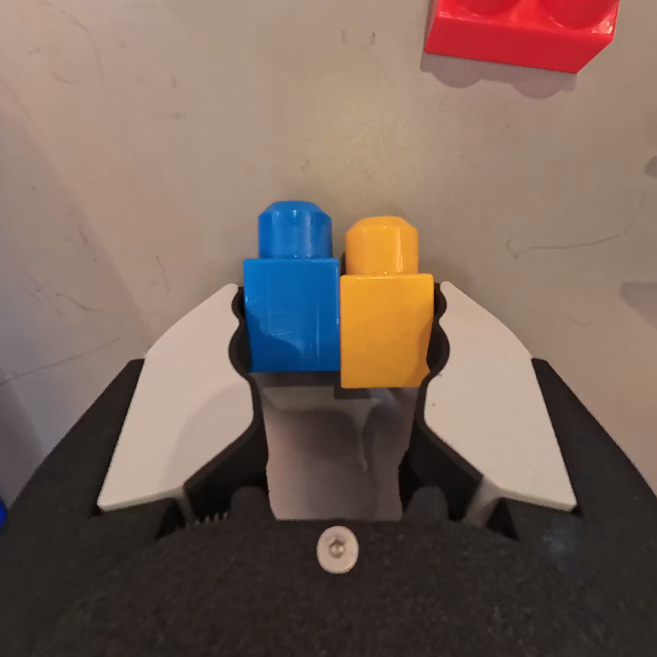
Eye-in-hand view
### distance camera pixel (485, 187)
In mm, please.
137 millimeters

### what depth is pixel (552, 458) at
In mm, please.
65 millimeters

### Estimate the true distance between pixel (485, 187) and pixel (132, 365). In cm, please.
14.1 centimeters

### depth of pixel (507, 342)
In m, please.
0.092 meters

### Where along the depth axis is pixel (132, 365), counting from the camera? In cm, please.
8.9 centimeters

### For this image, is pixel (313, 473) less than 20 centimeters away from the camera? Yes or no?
yes

